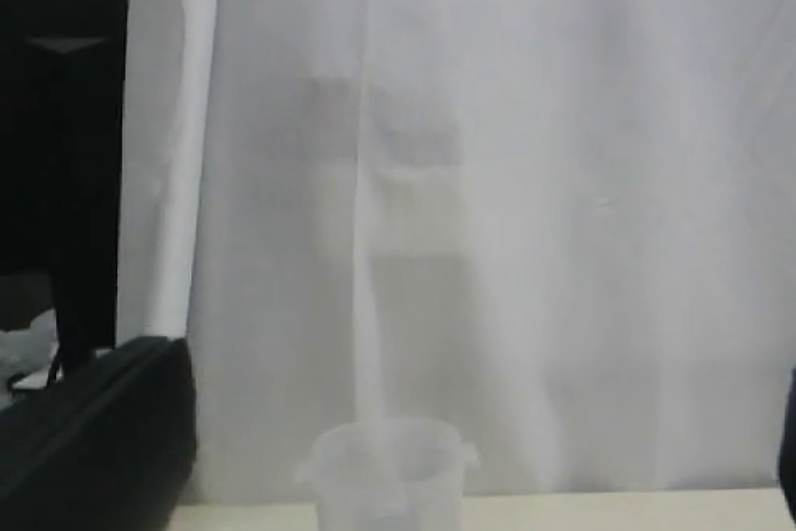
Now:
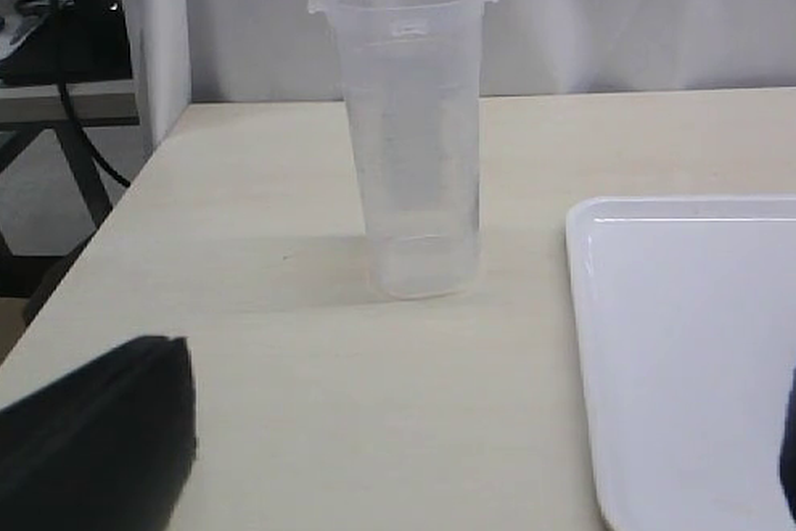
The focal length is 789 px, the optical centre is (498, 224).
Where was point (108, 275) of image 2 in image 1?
out of view
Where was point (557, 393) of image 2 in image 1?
out of view
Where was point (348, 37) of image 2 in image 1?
[332, 508]
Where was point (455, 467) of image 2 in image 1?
out of view
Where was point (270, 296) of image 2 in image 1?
out of view
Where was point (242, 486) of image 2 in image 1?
out of view
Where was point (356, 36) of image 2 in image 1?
[340, 508]
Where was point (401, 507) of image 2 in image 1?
out of view
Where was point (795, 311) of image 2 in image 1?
out of view
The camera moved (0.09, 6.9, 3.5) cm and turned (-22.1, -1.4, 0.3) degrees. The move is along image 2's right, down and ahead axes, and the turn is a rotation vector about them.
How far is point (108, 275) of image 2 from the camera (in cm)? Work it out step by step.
Same point in image 1: out of view, so can't triangulate
Depth ~ 47.1 cm
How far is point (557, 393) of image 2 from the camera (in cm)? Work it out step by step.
Same point in image 1: out of view, so can't triangulate
Depth ~ 37.9 cm
